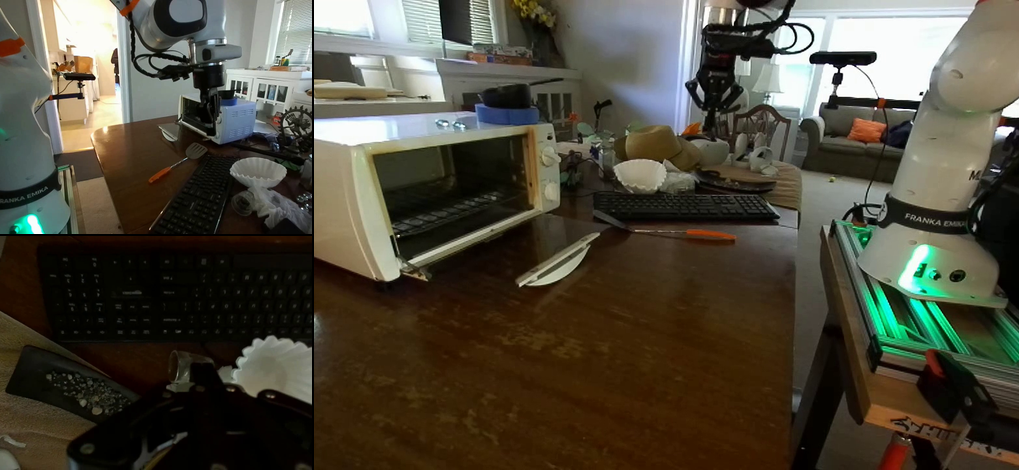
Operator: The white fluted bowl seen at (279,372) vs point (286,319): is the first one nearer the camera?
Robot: nope
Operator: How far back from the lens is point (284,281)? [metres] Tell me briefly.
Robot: It's 0.318 m away.
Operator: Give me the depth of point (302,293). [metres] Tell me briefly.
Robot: The camera is 0.325 m from point (302,293).
